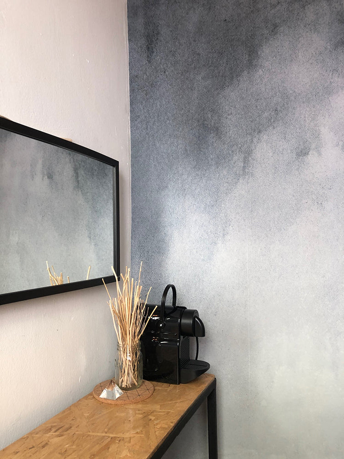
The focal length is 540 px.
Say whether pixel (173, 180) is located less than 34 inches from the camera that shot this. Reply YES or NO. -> NO
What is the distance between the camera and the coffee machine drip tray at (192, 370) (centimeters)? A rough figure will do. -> 162
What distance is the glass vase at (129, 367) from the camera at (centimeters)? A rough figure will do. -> 153
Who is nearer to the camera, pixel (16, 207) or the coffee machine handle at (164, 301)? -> pixel (16, 207)
